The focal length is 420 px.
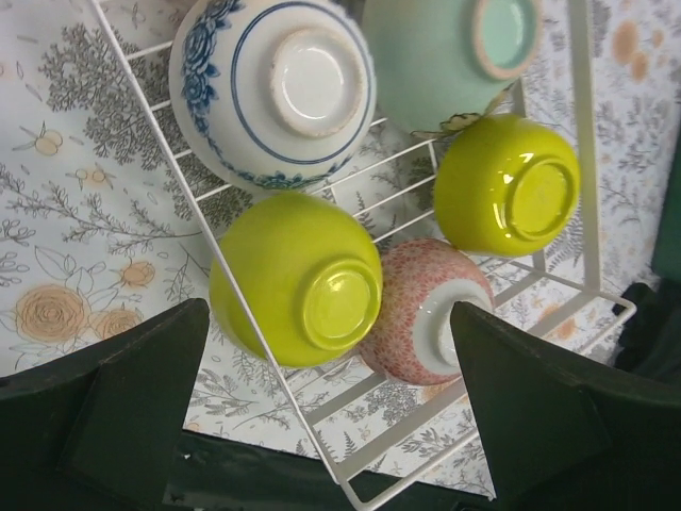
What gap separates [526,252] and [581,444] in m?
0.255

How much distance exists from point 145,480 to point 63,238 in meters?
0.205

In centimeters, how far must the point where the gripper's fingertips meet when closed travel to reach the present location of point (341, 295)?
7.4

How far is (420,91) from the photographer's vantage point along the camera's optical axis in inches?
9.74

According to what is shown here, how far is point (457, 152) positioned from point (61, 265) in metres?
0.273

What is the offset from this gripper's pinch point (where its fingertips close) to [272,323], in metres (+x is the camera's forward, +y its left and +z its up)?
(0.068, 0.029, -0.015)

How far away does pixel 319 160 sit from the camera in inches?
8.64

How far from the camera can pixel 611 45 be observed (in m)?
0.423

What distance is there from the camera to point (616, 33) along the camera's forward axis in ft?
1.383

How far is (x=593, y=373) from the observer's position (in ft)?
0.272

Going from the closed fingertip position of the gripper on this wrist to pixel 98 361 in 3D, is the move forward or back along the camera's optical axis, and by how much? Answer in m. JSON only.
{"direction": "back", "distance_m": 0.061}

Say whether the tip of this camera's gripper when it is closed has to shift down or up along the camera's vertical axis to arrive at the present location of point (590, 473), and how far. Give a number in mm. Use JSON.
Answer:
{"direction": "down", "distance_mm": 18}

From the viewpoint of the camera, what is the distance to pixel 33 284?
9.98 inches

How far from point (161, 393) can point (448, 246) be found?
0.809 feet

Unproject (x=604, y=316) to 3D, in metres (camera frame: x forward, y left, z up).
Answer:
(0.555, -0.367, -0.077)

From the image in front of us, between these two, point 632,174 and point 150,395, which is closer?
point 150,395

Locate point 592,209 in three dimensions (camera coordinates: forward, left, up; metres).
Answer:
(0.311, -0.195, 0.038)

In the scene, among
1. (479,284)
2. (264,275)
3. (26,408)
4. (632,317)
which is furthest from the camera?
(632,317)

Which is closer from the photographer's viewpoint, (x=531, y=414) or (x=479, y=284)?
(x=531, y=414)

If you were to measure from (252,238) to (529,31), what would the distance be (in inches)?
7.80

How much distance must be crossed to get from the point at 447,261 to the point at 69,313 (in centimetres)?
25.3

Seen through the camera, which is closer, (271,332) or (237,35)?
(237,35)

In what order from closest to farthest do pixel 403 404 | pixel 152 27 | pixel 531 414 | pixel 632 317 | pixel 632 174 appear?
pixel 531 414
pixel 152 27
pixel 403 404
pixel 632 174
pixel 632 317

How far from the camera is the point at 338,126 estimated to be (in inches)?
8.10

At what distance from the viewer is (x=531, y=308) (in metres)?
0.479

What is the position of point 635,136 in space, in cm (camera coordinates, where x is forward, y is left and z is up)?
(48.1, -35.4, 14.3)

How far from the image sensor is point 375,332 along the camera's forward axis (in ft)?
0.951
